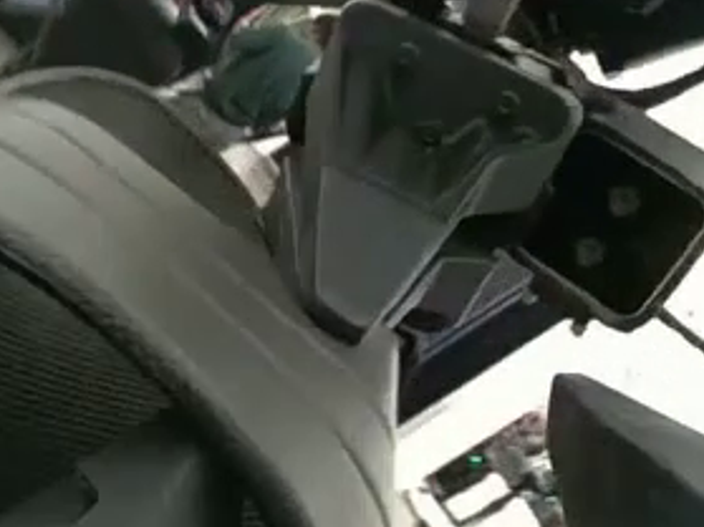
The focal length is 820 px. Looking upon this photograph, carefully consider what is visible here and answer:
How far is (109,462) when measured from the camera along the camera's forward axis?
7.6cm

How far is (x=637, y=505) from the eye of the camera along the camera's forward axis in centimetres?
8.2

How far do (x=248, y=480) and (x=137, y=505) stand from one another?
0.02m

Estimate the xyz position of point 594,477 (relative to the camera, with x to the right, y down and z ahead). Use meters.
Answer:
(0.027, 0.024, 0.092)

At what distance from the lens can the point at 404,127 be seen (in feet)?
0.58

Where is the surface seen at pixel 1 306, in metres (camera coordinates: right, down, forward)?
(-0.062, 0.008, 0.143)

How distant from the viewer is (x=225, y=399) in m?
0.09

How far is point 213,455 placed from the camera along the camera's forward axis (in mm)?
84

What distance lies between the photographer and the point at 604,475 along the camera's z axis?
0.09 metres

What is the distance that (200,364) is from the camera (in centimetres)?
8.9

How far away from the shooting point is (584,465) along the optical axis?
3.69 inches

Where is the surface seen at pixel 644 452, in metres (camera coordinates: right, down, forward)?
(0.029, 0.019, 0.081)

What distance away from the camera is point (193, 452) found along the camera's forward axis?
0.262 feet
